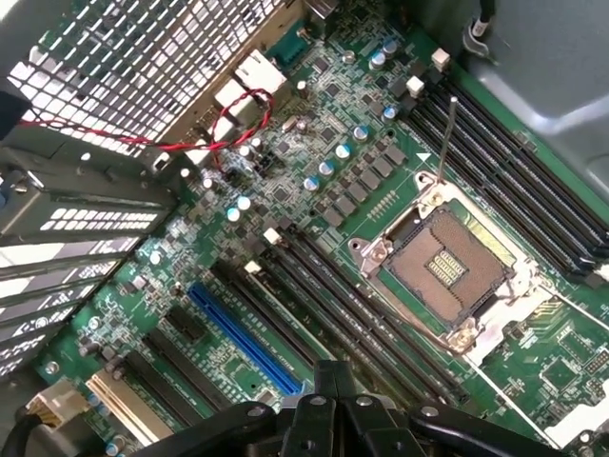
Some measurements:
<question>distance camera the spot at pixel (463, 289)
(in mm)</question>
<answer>It's about 221 mm away.</answer>
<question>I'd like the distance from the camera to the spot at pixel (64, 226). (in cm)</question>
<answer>Roughly 15.0 cm from the viewpoint.</answer>
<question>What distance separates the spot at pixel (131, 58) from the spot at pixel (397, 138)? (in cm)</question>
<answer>~14.7 cm</answer>
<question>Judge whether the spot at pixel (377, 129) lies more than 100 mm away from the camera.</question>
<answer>yep</answer>
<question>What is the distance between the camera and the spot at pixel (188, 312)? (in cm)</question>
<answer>It's 23.5 cm away.</answer>
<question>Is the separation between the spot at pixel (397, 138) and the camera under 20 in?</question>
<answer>yep</answer>
